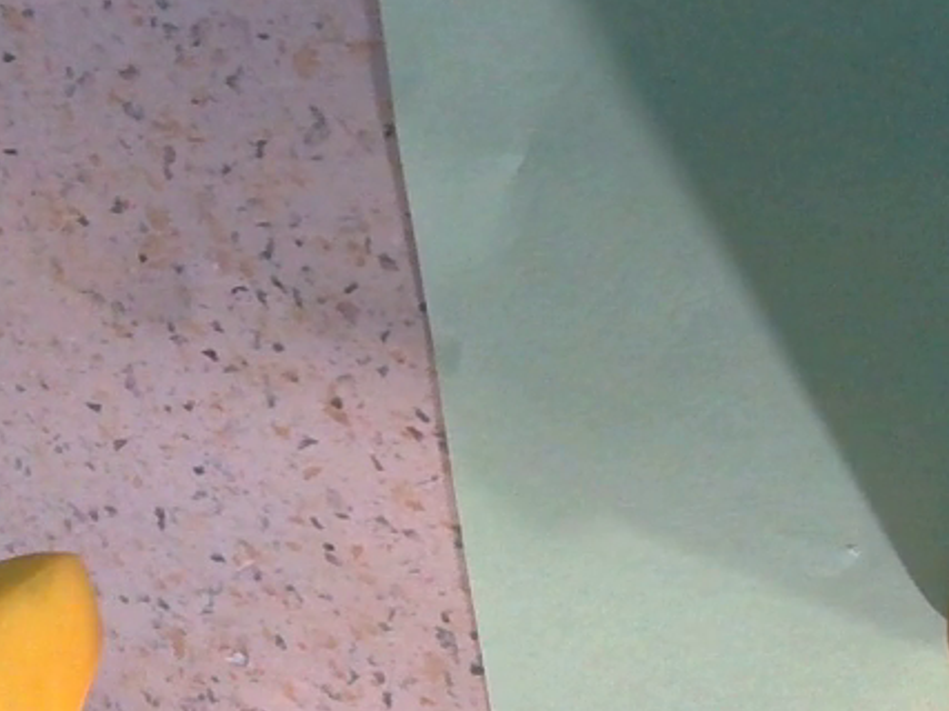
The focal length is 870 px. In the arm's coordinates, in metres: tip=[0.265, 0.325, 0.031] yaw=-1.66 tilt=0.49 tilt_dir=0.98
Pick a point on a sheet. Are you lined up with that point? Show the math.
Sheet: pixel (752, 292)
Going straight down, the gripper lands at: (589, 514)
Error right in the picture ≈ 0.019 m
Error up in the picture ≈ 0.031 m
Picture right, in the arm's axes = (cos(yaw), sin(yaw)) = (cos(-1.66), sin(-1.66)) = (-0.089, -0.996)
Picture up, in the arm's axes = (-sin(yaw), cos(yaw)) = (0.996, -0.089)
Move = error right · picture right + error up · picture up = 0.019 · (-0.089, -0.996) + 0.031 · (0.996, -0.089) = (0.029, -0.022) m
Target = tip + move = (0.265, 0.325) + (0.029, -0.022) = (0.294, 0.303) m
Distance to move = √(0.029² + (-0.022)²) = 0.036 m
Lined up (within 0.02 m)? 0.036 ≥ 0.02, so no
